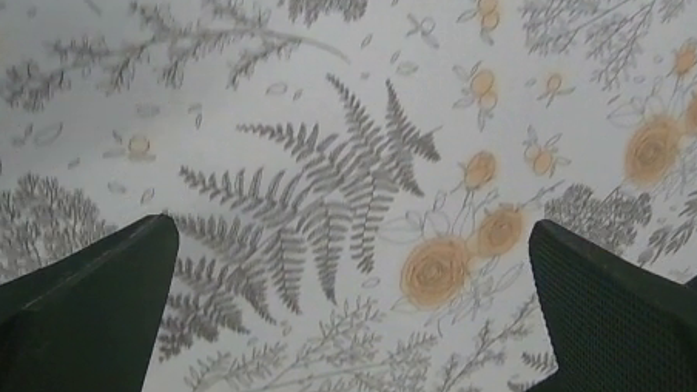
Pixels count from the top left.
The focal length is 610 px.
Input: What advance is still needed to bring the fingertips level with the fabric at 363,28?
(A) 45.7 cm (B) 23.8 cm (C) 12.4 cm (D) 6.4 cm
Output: (C)
